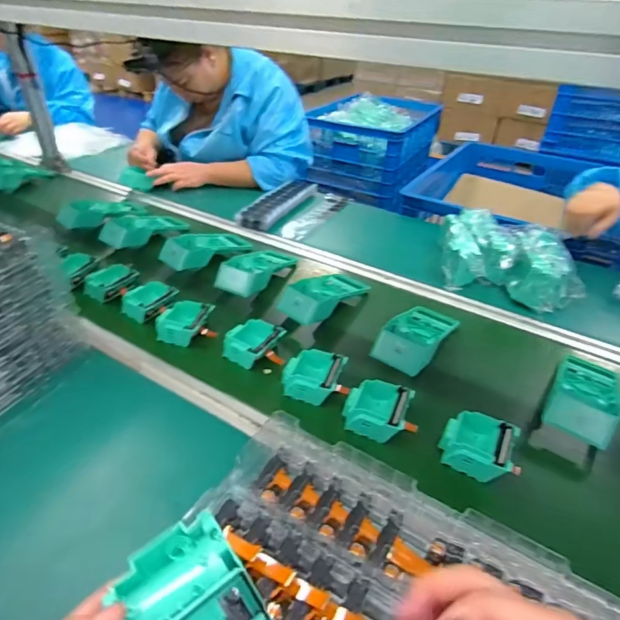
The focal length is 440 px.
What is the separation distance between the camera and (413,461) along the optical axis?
678 millimetres

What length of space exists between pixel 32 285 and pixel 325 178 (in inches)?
67.87

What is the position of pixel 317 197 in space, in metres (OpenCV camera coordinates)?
(0.021, -0.322, 1.250)

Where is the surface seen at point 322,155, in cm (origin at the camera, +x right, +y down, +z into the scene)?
(6.0, -73.4, 206.5)

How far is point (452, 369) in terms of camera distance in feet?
2.34

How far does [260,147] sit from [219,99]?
216mm

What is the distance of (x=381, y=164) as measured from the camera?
1.96 m

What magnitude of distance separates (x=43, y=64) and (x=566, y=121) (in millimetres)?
2164

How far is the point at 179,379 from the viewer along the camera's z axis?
0.64 metres

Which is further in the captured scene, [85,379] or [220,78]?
[220,78]

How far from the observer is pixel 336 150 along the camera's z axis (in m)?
2.02

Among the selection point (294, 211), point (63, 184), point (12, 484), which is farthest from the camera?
point (63, 184)

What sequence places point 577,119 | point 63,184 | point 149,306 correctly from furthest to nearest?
point 577,119 > point 63,184 > point 149,306

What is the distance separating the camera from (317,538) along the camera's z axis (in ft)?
1.30

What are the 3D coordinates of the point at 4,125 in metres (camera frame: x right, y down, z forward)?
(-1.102, -0.667, 1.568)

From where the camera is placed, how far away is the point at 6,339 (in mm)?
557

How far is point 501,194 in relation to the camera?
62.36 inches

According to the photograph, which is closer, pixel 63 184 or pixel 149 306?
pixel 149 306

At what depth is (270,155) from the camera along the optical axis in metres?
1.28

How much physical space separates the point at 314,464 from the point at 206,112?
47.27 inches

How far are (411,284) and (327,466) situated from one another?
0.53 metres

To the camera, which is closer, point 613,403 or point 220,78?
point 613,403

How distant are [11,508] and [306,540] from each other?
16.83 inches
